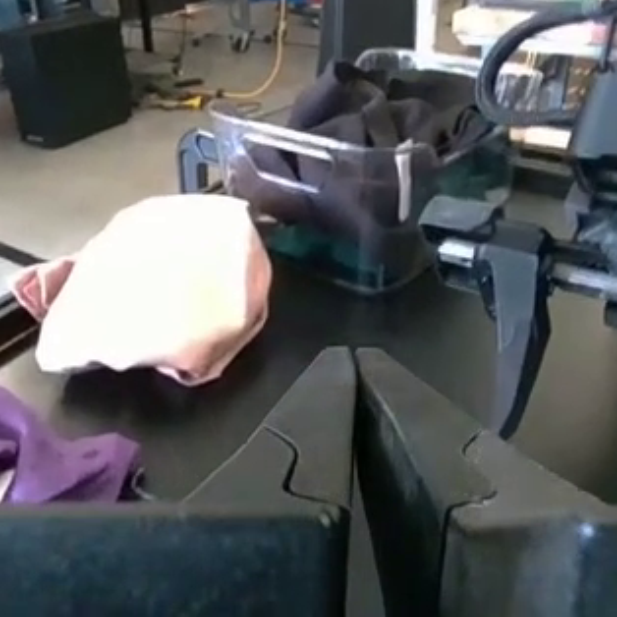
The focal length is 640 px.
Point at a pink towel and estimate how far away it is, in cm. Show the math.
Pixel: (158, 283)
Opposite edges: (39, 338), (267, 258)
Size in pixels = √((267 − 39)² + (338 − 258)²) = 242 px
Actual size ≈ 13.7 cm
Depth = focal length × actual size ÷ size in pixels = 640 × 13.7 ÷ 242 = 36.2 cm
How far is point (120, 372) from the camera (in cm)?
36.5
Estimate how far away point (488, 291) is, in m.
0.270
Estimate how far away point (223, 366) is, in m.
0.358
